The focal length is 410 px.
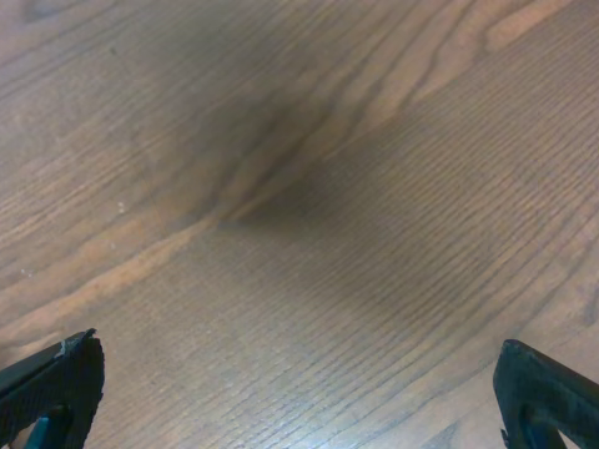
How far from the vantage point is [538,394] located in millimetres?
80

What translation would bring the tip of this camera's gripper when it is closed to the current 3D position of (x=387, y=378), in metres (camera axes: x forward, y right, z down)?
(0.155, 0.056, 0.061)

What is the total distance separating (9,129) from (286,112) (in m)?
0.22

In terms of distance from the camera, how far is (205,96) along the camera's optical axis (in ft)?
1.01

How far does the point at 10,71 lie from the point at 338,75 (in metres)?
0.27

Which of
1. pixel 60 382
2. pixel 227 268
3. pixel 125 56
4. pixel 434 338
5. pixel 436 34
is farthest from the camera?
pixel 125 56

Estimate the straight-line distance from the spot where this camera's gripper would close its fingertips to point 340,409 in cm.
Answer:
17.4

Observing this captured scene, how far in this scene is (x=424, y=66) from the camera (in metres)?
0.30

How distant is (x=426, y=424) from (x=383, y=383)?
0.03 m

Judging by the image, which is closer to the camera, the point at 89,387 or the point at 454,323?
the point at 89,387

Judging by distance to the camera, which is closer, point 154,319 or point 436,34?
point 154,319

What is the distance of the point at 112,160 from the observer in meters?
0.30

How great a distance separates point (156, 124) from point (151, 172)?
4.0cm

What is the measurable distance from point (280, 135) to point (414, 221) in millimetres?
113

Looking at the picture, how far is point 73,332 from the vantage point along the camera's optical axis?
0.897 ft

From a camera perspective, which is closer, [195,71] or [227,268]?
[227,268]

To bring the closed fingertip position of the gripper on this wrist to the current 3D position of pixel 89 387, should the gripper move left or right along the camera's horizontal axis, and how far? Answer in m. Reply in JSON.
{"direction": "left", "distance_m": 0.046}

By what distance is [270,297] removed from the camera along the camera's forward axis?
0.27 m

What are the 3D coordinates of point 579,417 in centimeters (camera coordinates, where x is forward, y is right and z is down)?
(7.0, 4.8, 3.3)

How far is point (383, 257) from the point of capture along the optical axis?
0.878ft

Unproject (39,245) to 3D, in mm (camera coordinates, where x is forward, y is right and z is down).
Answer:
(291, -190, 15)

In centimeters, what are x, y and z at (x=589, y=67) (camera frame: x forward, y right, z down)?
(28.7, 20.6, -11.1)

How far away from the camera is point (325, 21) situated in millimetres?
315

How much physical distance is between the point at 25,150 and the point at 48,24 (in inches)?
4.57

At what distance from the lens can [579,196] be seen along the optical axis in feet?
0.87

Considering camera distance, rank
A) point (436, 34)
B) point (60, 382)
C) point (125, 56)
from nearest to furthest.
point (60, 382) → point (436, 34) → point (125, 56)

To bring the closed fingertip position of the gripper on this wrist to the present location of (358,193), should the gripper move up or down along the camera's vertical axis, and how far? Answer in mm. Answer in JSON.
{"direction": "up", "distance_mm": 55}
